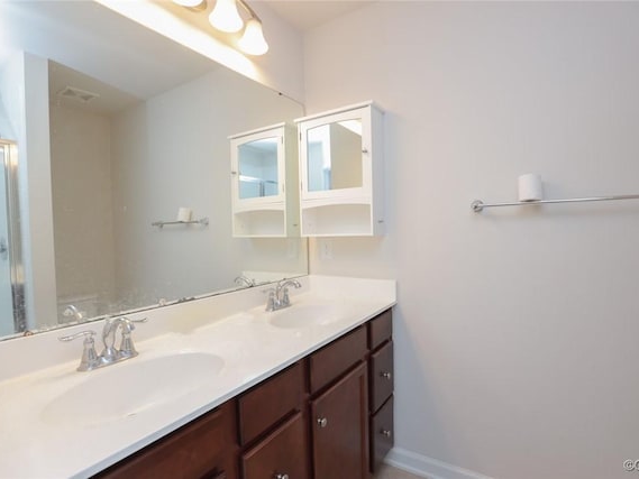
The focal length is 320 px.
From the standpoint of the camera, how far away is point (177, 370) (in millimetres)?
1068

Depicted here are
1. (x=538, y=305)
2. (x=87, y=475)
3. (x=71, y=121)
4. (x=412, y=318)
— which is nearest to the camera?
(x=87, y=475)

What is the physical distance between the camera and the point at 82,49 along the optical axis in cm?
110

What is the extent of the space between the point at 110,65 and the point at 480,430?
215cm

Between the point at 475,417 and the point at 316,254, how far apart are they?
1174mm

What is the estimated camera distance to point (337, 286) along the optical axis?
74.0 inches

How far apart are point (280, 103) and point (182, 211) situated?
864mm

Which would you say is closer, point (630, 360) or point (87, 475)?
point (87, 475)

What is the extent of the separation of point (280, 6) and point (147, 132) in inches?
40.9

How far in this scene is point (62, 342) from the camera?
0.99 m

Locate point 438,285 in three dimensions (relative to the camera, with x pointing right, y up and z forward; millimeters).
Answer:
(592, -228, 1576)

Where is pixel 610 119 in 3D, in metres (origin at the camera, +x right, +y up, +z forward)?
(1.11, 0.46, 1.18)

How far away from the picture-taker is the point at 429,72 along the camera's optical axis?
1559 millimetres

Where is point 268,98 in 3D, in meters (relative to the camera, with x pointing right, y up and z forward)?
(-0.27, 0.77, 1.77)

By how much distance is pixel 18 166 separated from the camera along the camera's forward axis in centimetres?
95

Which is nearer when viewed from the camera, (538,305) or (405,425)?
(538,305)

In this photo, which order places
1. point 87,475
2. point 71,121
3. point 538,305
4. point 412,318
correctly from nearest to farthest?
point 87,475
point 71,121
point 538,305
point 412,318

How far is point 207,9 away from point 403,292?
5.19ft

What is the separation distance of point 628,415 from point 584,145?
107 centimetres

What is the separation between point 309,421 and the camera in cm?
110

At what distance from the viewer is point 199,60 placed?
1429mm

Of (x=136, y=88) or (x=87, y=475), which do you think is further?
(x=136, y=88)

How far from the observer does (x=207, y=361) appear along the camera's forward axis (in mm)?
1066
